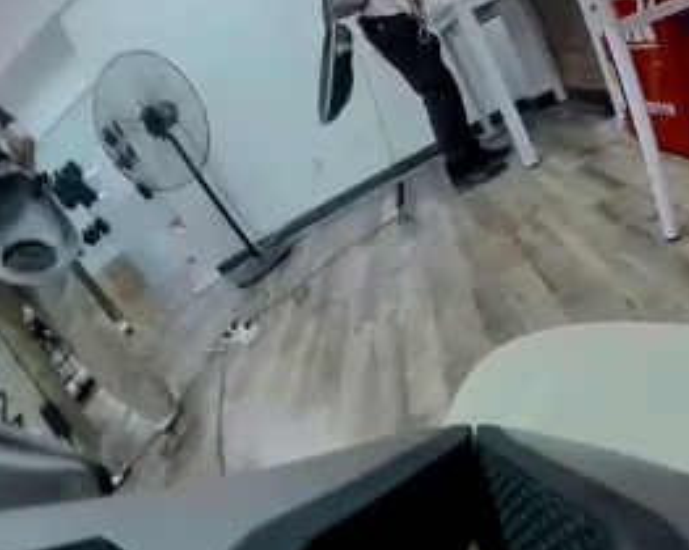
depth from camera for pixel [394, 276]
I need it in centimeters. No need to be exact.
138 cm
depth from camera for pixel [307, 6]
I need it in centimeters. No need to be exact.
203 cm
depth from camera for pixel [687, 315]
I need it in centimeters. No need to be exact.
52 cm
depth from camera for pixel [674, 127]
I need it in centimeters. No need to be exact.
81 cm
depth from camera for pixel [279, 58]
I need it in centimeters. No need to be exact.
218 cm
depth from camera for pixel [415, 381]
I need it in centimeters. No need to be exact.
90 cm
